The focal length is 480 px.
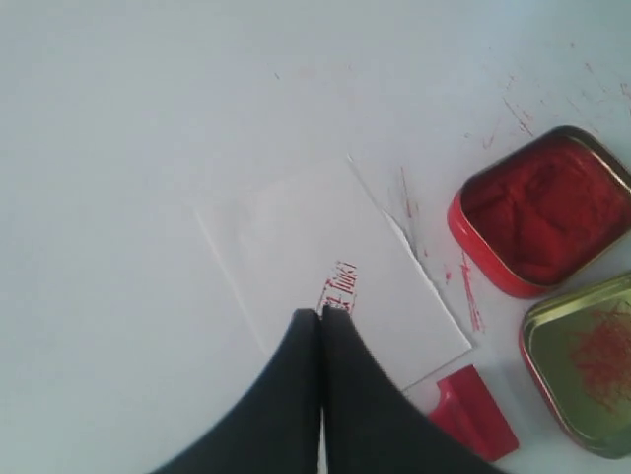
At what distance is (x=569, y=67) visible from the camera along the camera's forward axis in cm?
41.0

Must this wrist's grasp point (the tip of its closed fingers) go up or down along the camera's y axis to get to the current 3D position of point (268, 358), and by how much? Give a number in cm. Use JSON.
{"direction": "down", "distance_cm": 4.2}

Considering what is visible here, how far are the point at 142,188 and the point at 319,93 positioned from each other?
0.465ft

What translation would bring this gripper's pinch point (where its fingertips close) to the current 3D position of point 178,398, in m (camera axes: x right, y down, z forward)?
(-0.066, 0.055, 0.113)

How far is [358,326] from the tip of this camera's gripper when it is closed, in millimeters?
151

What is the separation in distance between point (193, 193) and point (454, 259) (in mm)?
163

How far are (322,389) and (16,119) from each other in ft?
0.925

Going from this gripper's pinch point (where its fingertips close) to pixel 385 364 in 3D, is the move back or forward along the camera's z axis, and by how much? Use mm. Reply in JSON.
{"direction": "forward", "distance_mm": 138}

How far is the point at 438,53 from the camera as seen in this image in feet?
1.285

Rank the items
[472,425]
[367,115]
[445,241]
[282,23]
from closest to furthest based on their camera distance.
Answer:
[472,425] < [445,241] < [367,115] < [282,23]

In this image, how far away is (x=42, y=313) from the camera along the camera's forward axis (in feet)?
0.793

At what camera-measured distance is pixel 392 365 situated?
10.16 inches

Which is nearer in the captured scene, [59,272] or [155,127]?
[59,272]

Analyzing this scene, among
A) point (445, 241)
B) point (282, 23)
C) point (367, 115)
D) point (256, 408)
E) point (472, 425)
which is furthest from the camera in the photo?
point (282, 23)

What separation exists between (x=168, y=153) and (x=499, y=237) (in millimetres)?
211

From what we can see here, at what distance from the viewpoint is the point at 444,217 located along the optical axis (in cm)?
31.2

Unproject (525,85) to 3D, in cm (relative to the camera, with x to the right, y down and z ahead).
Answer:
(16.8, -10.3, 38.9)

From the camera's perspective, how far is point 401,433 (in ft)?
0.225

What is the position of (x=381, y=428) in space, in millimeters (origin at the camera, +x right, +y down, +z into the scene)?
(9, 30, 70)

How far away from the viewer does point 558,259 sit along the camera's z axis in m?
0.293

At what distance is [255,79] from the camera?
34.5 centimetres

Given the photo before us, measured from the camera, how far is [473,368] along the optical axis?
0.243 m

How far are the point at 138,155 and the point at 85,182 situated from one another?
0.034m

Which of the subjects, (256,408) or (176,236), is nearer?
(256,408)

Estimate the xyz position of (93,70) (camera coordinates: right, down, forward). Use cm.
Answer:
(-14.6, -9.5, 32.4)

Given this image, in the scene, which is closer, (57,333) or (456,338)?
(57,333)

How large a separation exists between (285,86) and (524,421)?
10.01 inches
